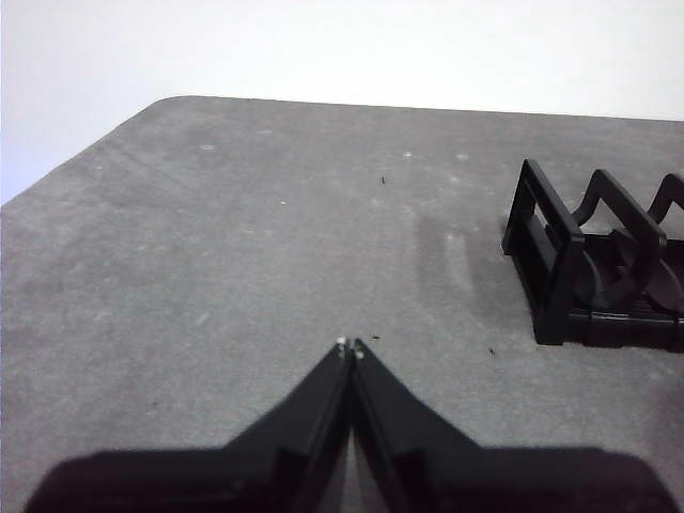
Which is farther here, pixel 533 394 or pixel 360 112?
pixel 360 112

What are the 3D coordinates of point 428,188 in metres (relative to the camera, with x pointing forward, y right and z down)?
(0.501, 0.081, -0.071)

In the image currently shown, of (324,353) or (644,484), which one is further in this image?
(324,353)

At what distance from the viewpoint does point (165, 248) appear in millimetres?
386

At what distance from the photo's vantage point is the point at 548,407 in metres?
0.266

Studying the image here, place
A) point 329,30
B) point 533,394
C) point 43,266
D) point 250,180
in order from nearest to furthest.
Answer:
point 533,394, point 43,266, point 250,180, point 329,30

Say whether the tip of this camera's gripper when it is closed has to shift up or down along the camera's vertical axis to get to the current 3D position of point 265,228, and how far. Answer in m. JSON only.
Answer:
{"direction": "up", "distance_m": 0.052}

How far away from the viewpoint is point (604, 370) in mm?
291

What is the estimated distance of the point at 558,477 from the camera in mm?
53

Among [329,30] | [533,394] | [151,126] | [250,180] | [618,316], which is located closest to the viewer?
[533,394]

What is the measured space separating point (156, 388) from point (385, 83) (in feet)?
1.977

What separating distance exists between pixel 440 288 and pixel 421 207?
0.419ft

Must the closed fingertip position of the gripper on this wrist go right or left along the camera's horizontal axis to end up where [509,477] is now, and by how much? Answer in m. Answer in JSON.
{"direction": "right", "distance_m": 0.017}

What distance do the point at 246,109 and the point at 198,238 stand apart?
1.216 feet

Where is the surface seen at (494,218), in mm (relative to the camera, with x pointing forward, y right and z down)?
(452, 134, -36)

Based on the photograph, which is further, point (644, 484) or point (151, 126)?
point (151, 126)

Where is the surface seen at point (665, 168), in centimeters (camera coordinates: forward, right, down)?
(56.9, 36.8, -10.4)

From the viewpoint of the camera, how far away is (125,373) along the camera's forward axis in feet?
0.903

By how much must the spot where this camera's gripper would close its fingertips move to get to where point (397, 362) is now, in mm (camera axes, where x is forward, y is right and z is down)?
(157, 28, 36)

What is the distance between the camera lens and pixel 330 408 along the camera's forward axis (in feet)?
0.308

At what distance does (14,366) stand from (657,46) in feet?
2.735

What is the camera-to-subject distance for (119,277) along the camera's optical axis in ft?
1.153

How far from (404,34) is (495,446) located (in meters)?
0.620

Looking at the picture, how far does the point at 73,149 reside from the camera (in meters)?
0.823

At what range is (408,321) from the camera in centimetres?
32.3

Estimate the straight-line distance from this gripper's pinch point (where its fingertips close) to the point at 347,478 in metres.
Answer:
0.123

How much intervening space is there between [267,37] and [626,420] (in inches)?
26.44
